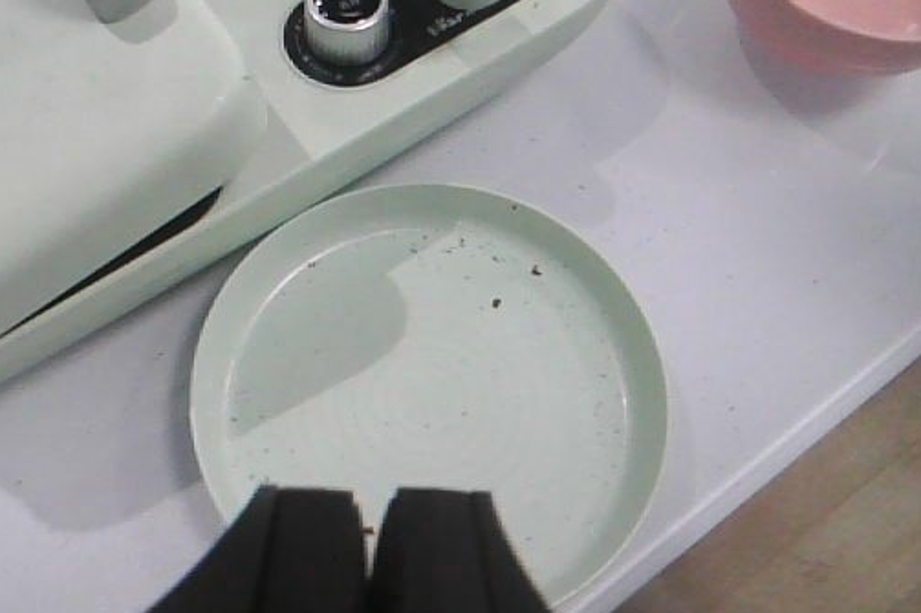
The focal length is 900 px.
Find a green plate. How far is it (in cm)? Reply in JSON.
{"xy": [420, 335], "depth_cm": 37.2}
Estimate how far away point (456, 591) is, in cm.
9.1
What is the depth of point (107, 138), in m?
0.28
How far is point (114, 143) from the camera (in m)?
0.28
